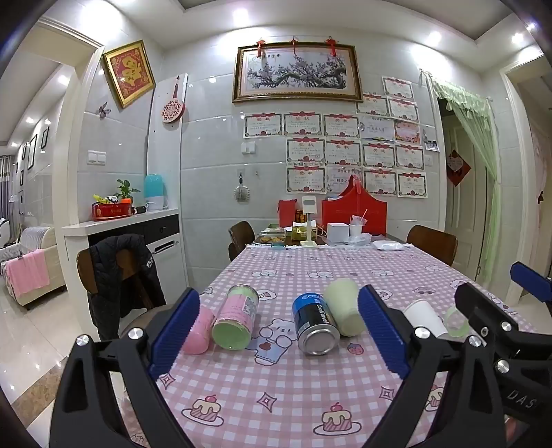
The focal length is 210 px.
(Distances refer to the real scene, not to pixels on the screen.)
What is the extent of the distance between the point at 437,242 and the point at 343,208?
597 millimetres

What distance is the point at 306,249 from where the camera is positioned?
92.0 centimetres

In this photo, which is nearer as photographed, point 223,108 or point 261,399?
point 261,399

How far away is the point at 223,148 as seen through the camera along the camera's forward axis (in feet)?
4.756

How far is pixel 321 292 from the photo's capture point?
0.520 metres

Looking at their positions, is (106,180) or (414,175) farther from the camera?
(414,175)

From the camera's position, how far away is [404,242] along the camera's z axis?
0.972 meters

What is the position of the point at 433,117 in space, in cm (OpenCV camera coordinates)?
(128.7, -93.0, 121.3)

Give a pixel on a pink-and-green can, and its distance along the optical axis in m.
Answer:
[236,318], 0.301 m

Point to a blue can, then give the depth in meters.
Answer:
[315,324], 0.285 meters

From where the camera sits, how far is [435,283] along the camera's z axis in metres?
0.497

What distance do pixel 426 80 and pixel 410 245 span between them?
1.535m

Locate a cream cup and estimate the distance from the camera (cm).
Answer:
[343,306], 33.3 cm

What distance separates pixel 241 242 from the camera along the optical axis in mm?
1037

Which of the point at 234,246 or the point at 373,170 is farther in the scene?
the point at 373,170

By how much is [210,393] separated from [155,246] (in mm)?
1271

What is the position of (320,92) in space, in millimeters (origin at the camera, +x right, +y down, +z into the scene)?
(309, -1001, 1290)

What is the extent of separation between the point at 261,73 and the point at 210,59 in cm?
53.0

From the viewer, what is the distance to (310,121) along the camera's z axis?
4.439 ft

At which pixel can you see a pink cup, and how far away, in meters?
(198, 331), 0.285 meters

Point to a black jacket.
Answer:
(107,275)

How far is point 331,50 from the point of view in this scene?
1.204m
